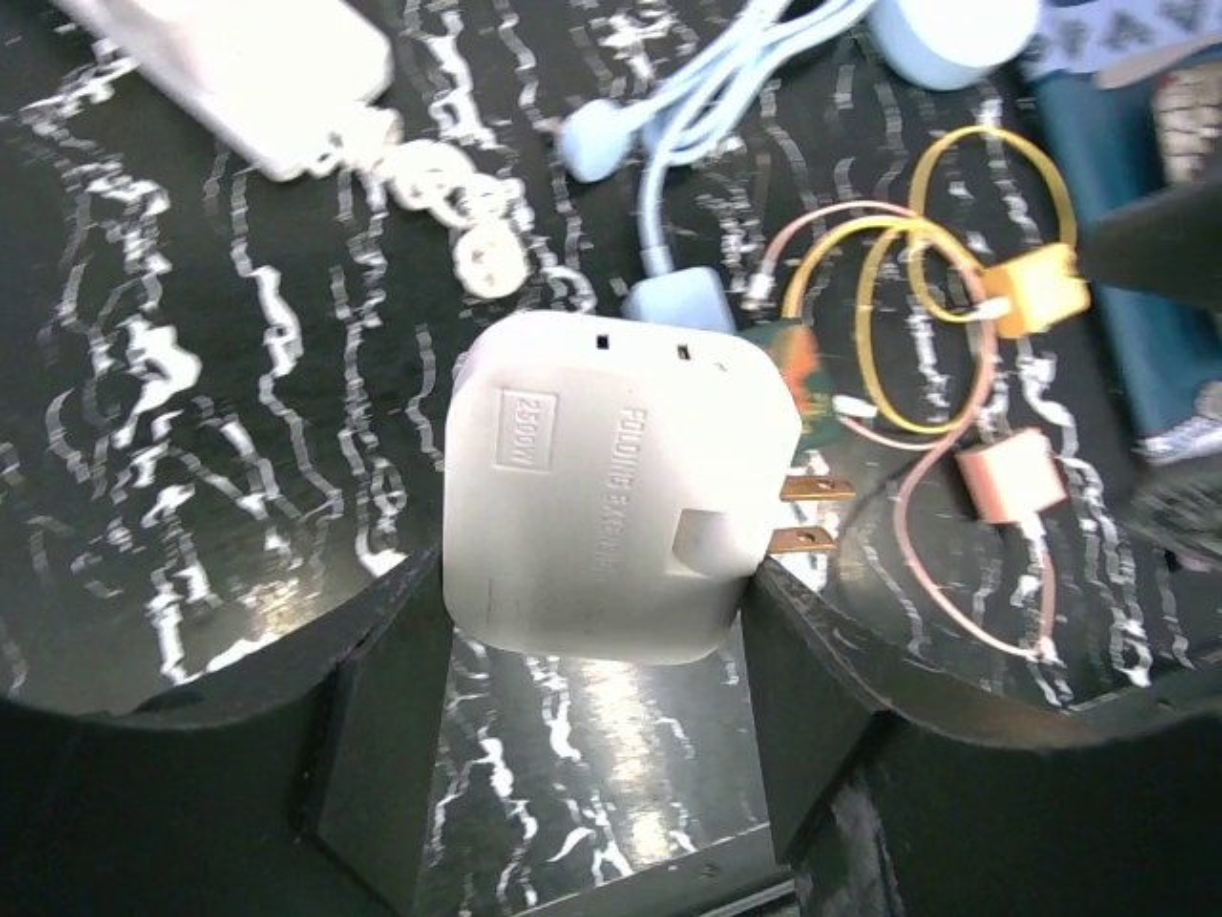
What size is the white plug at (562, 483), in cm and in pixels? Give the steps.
Real span ≈ 5.4 cm
Opposite edges: (446, 473), (777, 503)
Span in pixels = √((777 - 446)² + (503 - 473)²) = 332 px
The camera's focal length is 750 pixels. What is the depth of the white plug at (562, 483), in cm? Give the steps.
Distance from the camera = focal length · real span / span in pixels = 750 · 5.4 / 332 = 12.2 cm
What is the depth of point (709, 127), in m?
0.385
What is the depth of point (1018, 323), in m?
0.424
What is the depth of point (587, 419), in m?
0.112
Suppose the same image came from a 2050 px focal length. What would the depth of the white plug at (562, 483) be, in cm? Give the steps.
Distance from the camera = focal length · real span / span in pixels = 2050 · 5.4 / 332 = 33.3 cm
